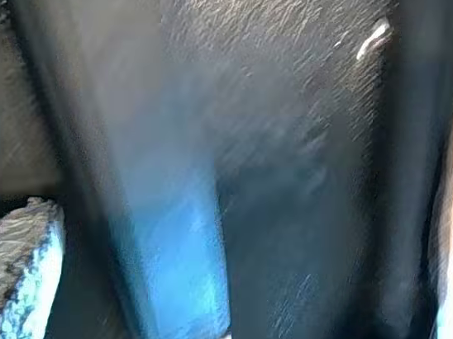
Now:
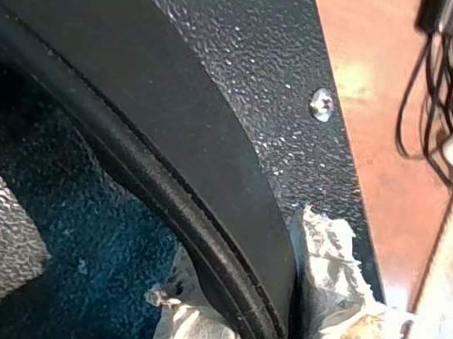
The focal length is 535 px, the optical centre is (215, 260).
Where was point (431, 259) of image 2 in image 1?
out of view
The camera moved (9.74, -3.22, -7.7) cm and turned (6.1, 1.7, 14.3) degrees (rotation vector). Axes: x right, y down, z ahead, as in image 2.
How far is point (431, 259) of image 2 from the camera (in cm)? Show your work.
Match in image 1: out of view, so can't triangulate
Depth by eye: about 70.8 cm
